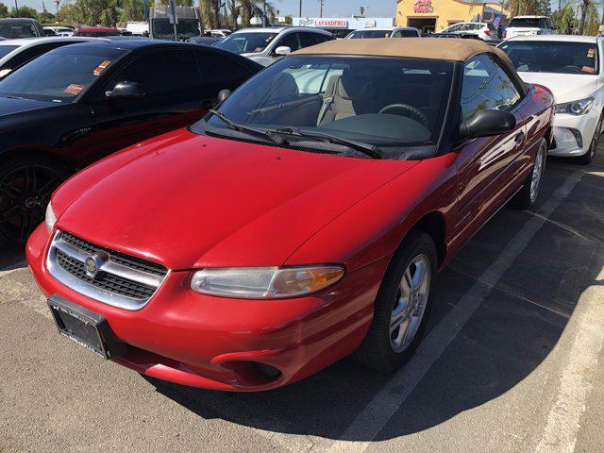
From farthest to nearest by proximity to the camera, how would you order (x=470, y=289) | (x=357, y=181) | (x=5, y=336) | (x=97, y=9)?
(x=97, y=9) → (x=470, y=289) → (x=5, y=336) → (x=357, y=181)

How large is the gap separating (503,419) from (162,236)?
67.9 inches

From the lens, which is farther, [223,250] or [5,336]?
[5,336]

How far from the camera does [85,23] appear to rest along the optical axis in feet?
151

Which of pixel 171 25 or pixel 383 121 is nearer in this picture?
pixel 383 121

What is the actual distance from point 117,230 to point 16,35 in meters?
15.0

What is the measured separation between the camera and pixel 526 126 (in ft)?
13.6

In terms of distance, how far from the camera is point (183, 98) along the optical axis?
203 inches

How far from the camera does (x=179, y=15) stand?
75.4 feet

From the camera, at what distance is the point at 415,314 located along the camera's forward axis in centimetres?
281

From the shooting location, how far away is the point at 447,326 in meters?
3.18

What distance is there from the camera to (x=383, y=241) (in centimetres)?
227

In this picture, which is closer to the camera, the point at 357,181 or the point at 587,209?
the point at 357,181

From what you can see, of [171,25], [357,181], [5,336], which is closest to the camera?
[357,181]

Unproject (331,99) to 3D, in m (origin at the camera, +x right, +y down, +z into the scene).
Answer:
(0.19, -0.83, 3.45)

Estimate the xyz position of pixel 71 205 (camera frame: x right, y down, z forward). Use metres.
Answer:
(-1.12, -0.10, 2.57)

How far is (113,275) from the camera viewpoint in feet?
7.25

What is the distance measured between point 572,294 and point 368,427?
197 centimetres

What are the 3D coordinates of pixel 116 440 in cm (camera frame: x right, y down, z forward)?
(-80, 92, 229)

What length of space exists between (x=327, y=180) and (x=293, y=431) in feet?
3.79

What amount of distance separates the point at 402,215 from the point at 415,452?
101 centimetres

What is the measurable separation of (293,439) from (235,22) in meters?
36.3

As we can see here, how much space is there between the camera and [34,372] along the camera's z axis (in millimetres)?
2725
